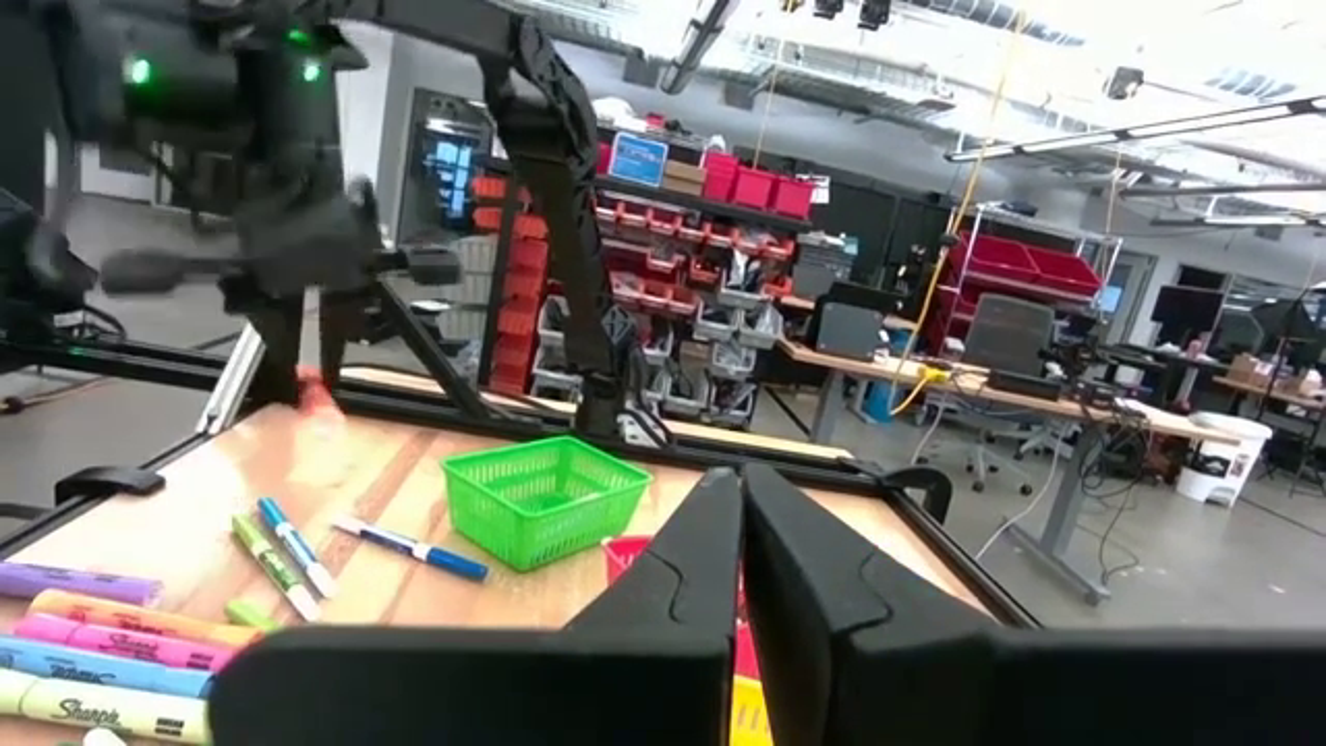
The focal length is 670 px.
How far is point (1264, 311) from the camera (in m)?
4.201
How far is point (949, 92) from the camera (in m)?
4.348
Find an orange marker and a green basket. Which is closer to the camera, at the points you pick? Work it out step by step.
Orange marker: at (90, 610), depth ≈ 35.2 cm
Green basket: at (531, 521), depth ≈ 48.9 cm
Comparison: 35.2 < 48.9
Closer to the camera: orange marker
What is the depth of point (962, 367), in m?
2.482
